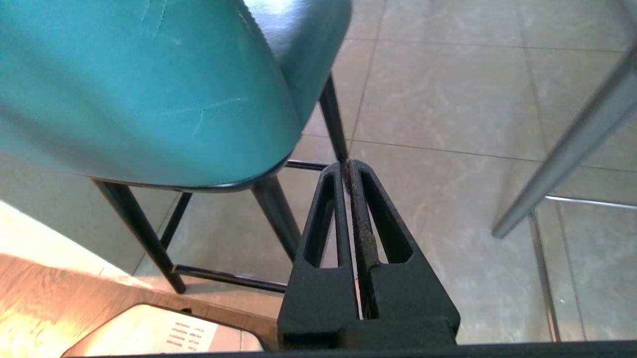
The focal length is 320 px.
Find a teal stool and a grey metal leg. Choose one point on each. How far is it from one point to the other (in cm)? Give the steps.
Teal stool: at (162, 91), depth ≈ 20.4 cm
Grey metal leg: at (266, 189), depth ≈ 41.8 cm
Offset in the image plane ≈ 7.6 cm
Depth offset = 41.8 − 20.4 = 21.4 cm
Total distance = √(offset in the image plane² + depth offset²) = √(7.6² + 21.4²) = 22.7 cm
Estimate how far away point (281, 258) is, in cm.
86.5
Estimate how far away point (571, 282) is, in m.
0.756
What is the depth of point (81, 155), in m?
0.286
